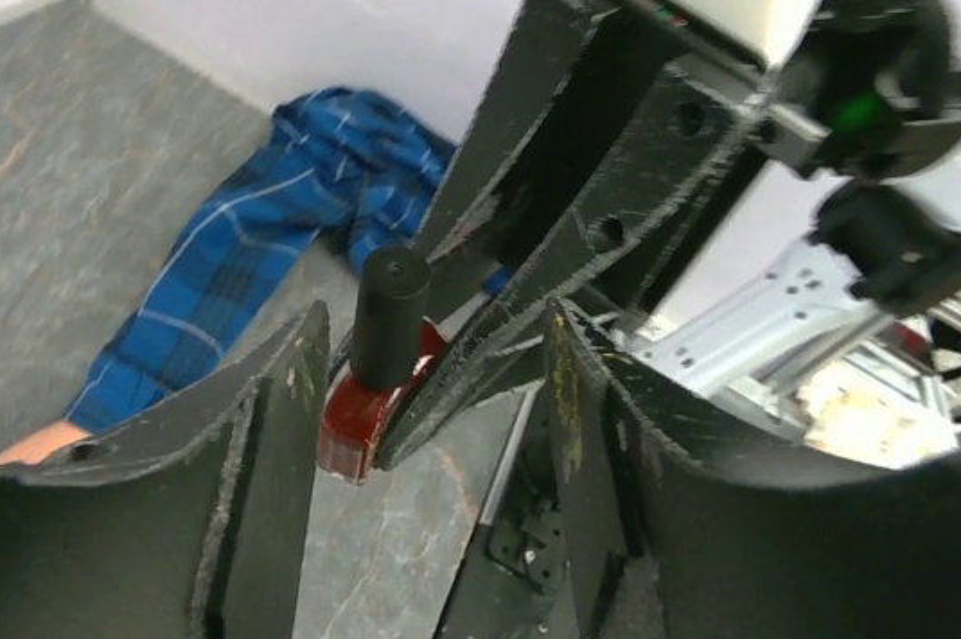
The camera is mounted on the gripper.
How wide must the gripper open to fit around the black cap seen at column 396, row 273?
1.4cm
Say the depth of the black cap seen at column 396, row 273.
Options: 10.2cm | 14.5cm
14.5cm
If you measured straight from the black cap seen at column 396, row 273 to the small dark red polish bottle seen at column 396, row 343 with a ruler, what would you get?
1.7cm
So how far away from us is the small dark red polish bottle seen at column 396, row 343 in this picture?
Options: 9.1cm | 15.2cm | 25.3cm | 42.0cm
15.2cm
